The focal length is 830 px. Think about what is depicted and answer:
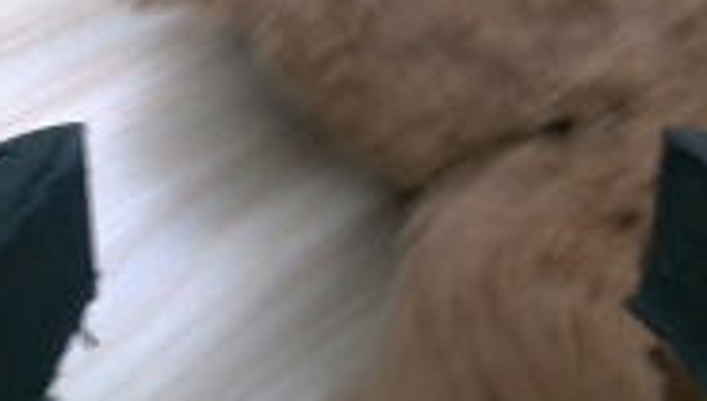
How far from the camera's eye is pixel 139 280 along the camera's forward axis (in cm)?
20.3

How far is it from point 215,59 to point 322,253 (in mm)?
65

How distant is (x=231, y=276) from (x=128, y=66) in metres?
0.069

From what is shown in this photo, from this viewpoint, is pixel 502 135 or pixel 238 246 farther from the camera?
pixel 238 246

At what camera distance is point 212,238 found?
0.691 ft

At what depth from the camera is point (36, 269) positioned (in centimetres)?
7.9

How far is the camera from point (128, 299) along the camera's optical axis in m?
0.201

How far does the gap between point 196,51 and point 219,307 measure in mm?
76

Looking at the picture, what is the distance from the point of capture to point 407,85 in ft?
0.574

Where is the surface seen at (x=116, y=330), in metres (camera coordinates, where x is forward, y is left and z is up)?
(0.197, 0.057, -0.031)

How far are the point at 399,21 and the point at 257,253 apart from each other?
7.3 cm

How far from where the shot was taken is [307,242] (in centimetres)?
21.4

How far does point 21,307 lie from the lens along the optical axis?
75 millimetres

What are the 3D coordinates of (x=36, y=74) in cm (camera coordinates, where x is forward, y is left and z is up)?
(22.3, 8.8, 3.5)

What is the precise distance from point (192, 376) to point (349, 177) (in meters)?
0.066

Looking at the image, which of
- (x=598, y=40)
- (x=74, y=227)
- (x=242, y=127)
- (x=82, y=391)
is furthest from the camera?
(x=242, y=127)

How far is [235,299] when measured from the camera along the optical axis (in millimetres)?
205

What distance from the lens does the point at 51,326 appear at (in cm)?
8.2

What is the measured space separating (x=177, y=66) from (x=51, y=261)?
15.6 cm

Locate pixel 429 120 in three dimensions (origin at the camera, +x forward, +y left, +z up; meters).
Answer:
(0.176, -0.016, 0.017)

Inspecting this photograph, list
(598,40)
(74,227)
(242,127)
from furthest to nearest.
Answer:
1. (242,127)
2. (598,40)
3. (74,227)

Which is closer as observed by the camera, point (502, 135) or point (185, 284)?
point (502, 135)

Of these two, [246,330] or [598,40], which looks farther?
[246,330]
